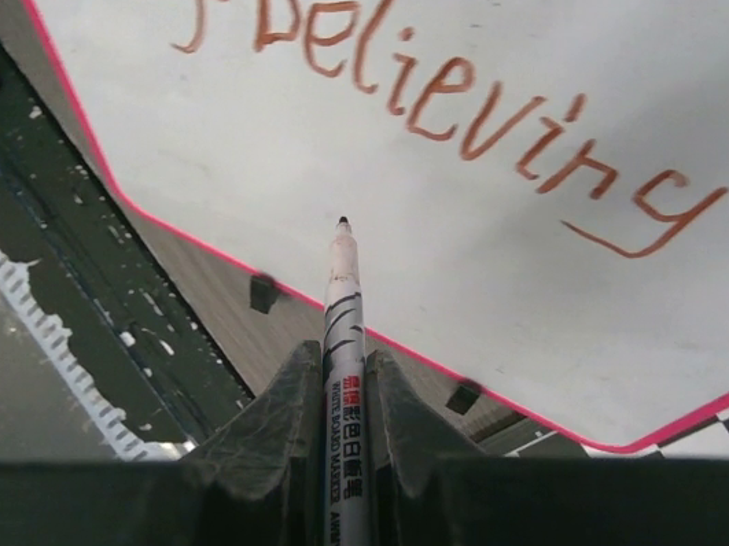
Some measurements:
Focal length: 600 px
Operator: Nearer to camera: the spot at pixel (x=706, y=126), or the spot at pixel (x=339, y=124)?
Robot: The spot at pixel (x=706, y=126).
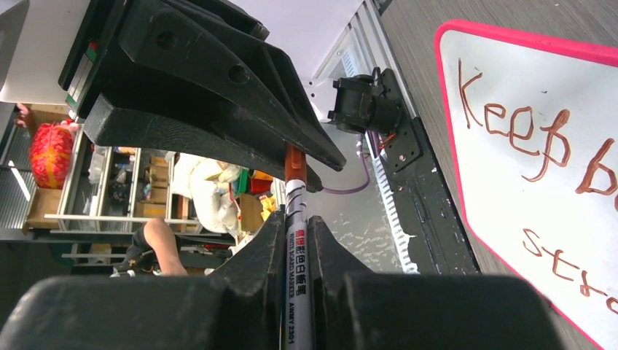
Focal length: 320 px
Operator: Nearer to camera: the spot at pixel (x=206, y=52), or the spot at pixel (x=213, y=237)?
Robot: The spot at pixel (x=206, y=52).
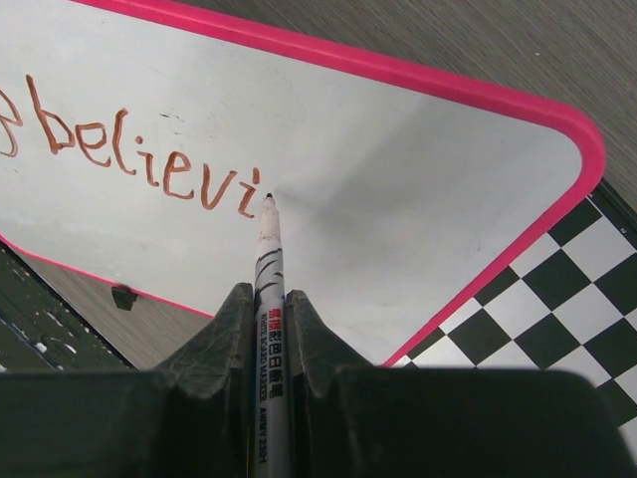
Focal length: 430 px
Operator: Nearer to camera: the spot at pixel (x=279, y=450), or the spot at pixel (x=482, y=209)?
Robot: The spot at pixel (x=279, y=450).
